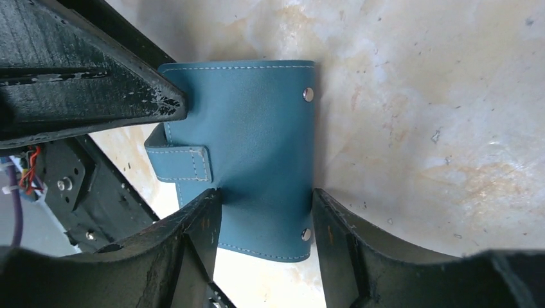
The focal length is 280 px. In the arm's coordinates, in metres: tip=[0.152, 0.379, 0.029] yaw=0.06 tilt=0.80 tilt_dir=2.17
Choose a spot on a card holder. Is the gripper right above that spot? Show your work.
Card holder: at (257, 128)
Spot straight below the gripper: (265, 193)
Error right in the image ≈ 0.001 m
Error up in the image ≈ 0.036 m
Image right, in the arm's axes = (cos(yaw), sin(yaw)) = (cos(0.06), sin(0.06)) = (0.998, 0.060)
Image up, in the arm's axes = (-sin(yaw), cos(yaw)) = (-0.060, 0.998)
Move = error right · image right + error up · image up = 0.001 · (0.998, 0.060) + 0.036 · (-0.060, 0.998) = (-0.001, 0.036) m
Goal = tip + move = (0.152, 0.379) + (-0.001, 0.036) = (0.151, 0.415) m
Length of the move = √((-0.001)² + 0.036²) = 0.036 m
Lined up (within 0.02 m)? 0.036 ≥ 0.02, so no
